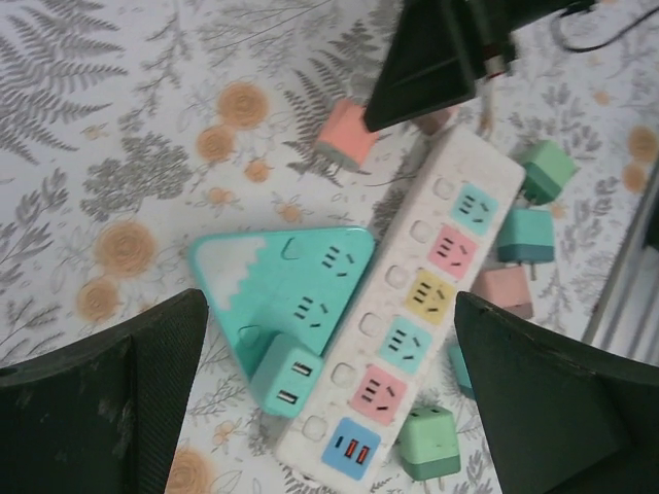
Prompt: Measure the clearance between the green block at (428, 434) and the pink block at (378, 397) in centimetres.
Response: 1.5

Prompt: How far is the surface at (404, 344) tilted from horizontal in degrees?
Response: 0

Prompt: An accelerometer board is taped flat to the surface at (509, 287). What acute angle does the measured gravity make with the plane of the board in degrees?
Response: 86

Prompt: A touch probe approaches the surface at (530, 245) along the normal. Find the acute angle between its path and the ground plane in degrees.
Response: 88

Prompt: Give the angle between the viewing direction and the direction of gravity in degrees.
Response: 14

